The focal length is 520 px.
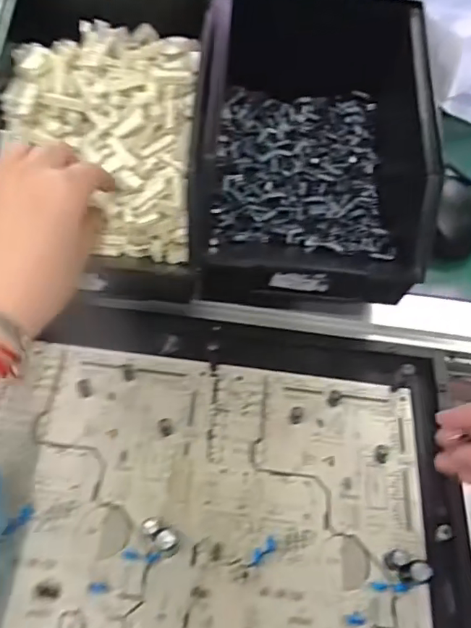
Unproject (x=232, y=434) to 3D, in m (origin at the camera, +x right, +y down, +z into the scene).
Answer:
(-0.002, 0.081, 0.348)

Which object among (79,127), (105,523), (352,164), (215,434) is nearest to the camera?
(105,523)

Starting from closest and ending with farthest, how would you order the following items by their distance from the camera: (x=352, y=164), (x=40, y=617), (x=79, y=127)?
(x=40, y=617) < (x=79, y=127) < (x=352, y=164)

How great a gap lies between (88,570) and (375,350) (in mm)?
240

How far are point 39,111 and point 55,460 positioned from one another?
24.0cm

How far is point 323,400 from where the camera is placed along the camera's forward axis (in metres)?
0.367

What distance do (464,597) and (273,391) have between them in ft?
0.544

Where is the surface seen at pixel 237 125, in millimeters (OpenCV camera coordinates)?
(2, -163, 455)

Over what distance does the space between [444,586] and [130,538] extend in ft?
0.615

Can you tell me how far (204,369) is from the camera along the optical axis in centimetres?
37.2

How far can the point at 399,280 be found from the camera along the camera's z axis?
1.118ft

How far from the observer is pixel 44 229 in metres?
0.260

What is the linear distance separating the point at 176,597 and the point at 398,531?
14.0cm

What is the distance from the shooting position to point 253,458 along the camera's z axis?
13.42 inches

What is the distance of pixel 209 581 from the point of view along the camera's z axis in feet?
0.978

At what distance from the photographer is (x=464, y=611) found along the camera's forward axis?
298mm

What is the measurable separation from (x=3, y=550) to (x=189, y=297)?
186 millimetres

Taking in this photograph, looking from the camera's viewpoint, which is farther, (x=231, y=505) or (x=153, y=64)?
(x=153, y=64)

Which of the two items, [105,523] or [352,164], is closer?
[105,523]

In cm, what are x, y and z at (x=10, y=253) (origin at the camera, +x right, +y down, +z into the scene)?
(-10.8, -2.9, 24.8)

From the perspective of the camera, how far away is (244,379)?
370 mm

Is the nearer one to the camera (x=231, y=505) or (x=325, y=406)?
(x=231, y=505)

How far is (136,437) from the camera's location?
0.341m
